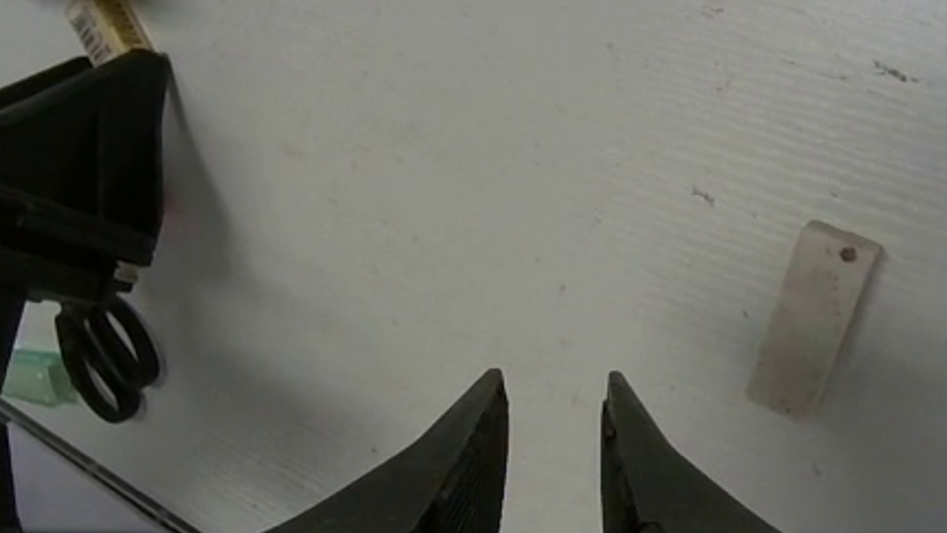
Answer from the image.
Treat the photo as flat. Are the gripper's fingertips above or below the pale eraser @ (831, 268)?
Below
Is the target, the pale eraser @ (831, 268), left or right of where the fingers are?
Right
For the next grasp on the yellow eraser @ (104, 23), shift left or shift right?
Left
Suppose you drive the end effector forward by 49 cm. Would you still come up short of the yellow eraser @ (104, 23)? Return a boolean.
False
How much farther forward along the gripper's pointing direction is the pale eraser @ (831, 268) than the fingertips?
About 7 cm
